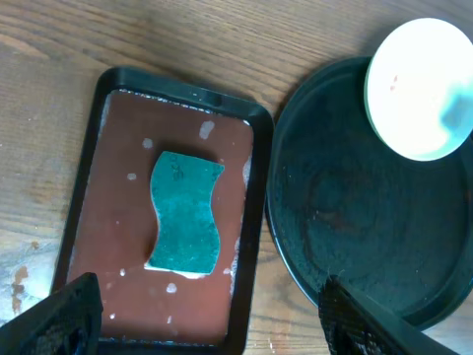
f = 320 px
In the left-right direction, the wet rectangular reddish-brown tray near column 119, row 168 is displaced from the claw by 9.5cm left.
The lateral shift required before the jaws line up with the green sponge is 2.7cm left.
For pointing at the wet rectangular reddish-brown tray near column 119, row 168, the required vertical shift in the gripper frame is down.
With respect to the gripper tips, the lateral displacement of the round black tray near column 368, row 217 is 20.5cm right.
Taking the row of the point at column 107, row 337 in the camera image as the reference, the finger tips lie above it.
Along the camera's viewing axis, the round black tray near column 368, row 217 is 41.7cm out.
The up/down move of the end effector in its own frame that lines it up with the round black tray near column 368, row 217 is 15.8cm down.
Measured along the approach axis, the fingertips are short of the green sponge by 20.3cm.
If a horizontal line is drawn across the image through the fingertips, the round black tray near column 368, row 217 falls above it.
